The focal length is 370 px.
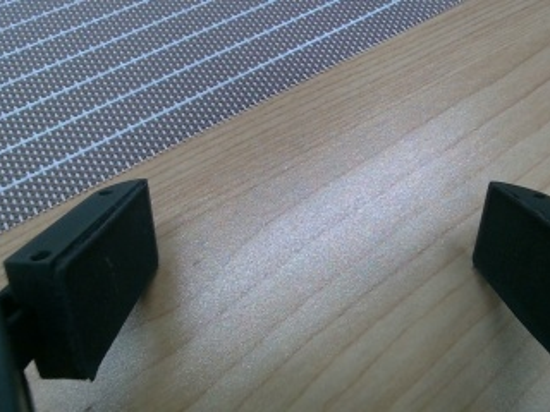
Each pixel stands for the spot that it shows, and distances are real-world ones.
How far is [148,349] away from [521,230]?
88 millimetres

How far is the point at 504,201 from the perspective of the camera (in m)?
0.079

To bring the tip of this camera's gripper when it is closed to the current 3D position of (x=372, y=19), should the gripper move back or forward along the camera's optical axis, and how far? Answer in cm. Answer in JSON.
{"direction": "forward", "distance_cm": 2.2}

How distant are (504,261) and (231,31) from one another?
0.371 ft

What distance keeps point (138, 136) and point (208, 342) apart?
0.065 metres

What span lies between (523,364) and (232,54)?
0.124 metres

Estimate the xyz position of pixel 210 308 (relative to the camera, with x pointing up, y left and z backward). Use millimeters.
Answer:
(-26, 16, -94)

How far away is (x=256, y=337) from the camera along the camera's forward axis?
9.1 centimetres

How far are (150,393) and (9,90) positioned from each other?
0.346ft

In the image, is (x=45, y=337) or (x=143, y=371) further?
(x=143, y=371)

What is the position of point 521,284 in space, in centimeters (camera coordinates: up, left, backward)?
(-1.6, -5.2, -7.5)

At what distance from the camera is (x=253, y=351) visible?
0.090 meters

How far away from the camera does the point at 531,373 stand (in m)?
0.086

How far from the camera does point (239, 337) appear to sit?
0.091 meters

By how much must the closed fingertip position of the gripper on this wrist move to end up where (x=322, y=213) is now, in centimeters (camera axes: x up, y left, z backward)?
(0.5, 0.2, 0.9)

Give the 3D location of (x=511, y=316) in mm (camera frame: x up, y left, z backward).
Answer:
(-28, -60, -91)

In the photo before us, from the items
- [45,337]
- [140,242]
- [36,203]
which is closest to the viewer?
[45,337]

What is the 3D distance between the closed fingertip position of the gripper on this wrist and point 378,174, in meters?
0.023

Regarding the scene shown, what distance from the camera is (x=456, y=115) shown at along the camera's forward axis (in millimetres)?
117

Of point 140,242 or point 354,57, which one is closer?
point 140,242

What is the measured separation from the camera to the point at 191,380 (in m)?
0.087

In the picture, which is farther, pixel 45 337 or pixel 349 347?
pixel 349 347

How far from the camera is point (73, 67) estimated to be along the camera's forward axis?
127 millimetres

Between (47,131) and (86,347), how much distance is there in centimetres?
7.9

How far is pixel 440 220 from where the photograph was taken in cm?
10.2

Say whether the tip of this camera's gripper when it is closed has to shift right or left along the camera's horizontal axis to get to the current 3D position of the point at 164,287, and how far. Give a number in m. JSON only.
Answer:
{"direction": "left", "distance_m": 0.043}

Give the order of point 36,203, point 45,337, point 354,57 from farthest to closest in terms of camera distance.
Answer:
point 354,57 → point 36,203 → point 45,337
